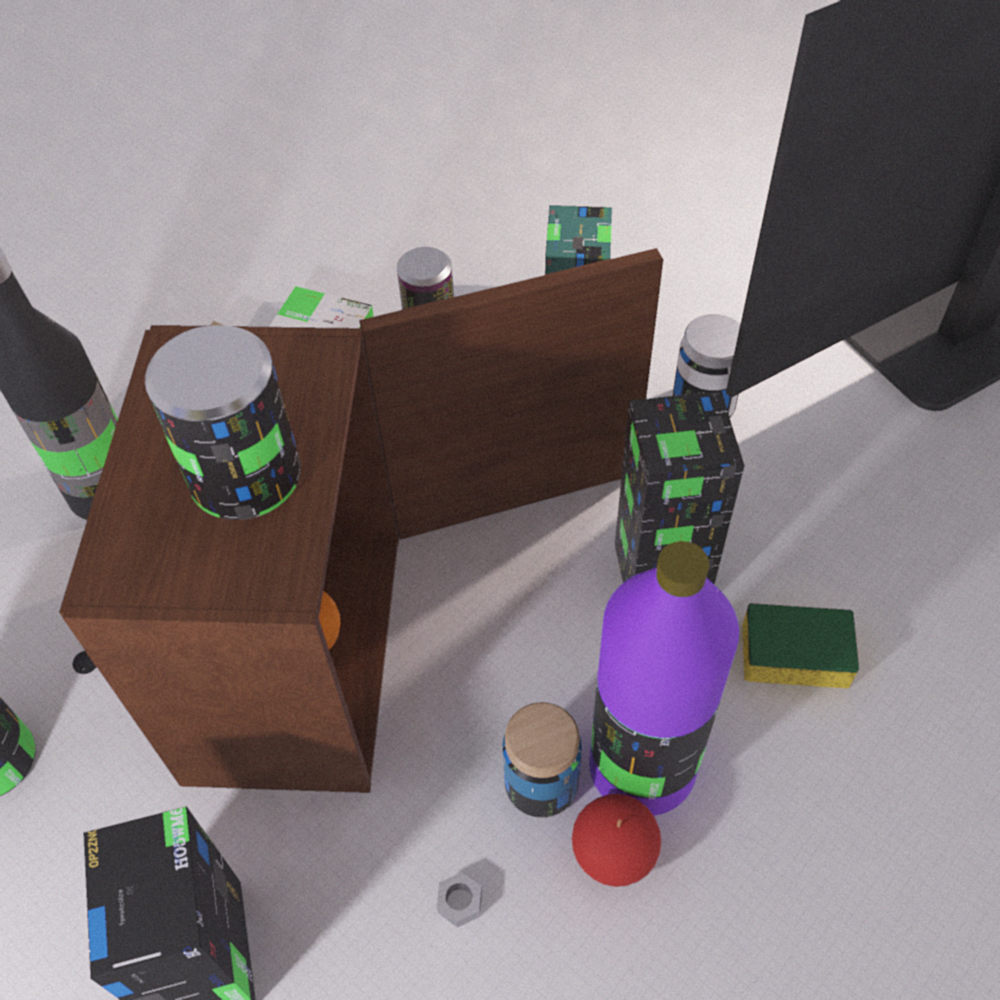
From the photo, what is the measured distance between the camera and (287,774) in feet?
2.927

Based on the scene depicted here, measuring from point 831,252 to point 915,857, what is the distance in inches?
19.43

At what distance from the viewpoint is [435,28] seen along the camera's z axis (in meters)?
1.531

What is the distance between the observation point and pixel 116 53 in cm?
151.7

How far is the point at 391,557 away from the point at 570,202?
52.4 centimetres

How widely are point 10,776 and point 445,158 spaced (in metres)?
0.853

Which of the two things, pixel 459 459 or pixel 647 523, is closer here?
pixel 647 523

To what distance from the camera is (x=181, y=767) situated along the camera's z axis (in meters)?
0.890

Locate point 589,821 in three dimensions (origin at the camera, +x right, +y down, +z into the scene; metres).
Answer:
(0.067, 0.239, 0.843)

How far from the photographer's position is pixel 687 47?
1492 millimetres

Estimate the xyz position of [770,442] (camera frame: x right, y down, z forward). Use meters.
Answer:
(0.266, -0.056, 1.113)

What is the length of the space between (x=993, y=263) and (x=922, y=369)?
0.124 meters

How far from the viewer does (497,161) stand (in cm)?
136.8

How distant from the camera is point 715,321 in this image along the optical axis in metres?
1.069

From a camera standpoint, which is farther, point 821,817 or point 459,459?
point 459,459

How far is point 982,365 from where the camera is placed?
3.772 feet

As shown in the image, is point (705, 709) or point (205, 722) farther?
point (205, 722)
